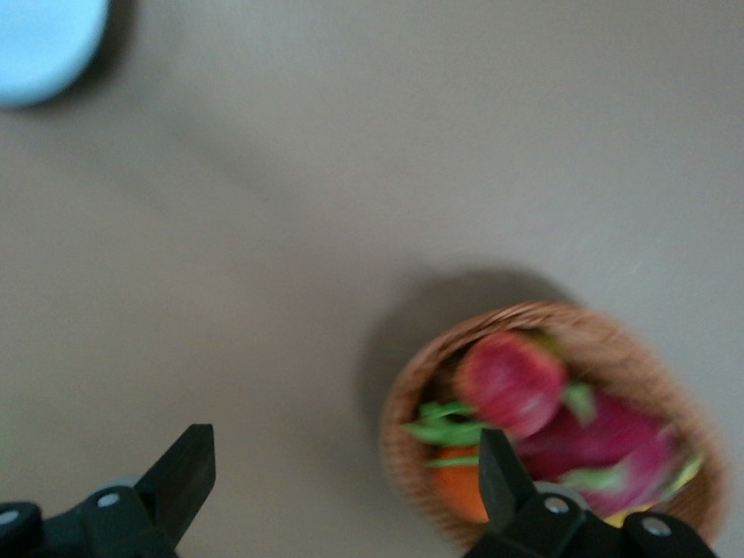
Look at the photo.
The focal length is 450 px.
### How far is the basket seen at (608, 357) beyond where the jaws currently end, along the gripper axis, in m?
0.203 m or so.

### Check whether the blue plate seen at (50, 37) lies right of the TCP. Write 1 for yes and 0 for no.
0

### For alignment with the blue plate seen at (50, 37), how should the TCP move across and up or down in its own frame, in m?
It's 0.242 m left and 0.236 m up in the gripper's frame.

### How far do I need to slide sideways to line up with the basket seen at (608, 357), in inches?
Around 7.9 in right.

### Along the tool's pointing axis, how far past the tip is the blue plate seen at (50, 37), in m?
Estimated 0.204 m.

